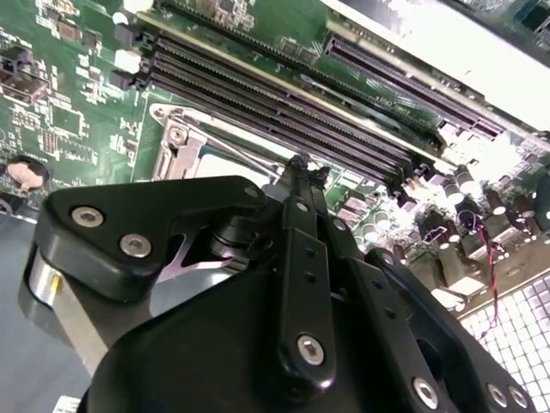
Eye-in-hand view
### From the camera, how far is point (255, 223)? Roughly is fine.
About 4 inches from the camera.

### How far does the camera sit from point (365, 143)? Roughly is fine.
About 7 inches.

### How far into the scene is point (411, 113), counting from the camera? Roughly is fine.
I'd say 6 inches.

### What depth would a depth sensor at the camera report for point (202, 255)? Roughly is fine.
Looks like 4 inches.

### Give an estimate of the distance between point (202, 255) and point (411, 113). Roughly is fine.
5 inches

